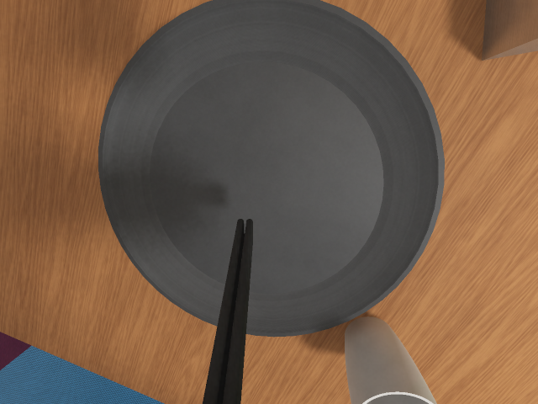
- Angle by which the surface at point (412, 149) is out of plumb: 63°
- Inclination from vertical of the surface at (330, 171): 90°
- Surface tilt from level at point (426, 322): 0°
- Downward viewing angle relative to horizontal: 72°
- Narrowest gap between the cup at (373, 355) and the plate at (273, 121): 0.013 metres
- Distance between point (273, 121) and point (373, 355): 0.156 metres
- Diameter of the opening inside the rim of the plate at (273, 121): 0.206 metres
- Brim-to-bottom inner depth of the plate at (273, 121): 0.013 metres
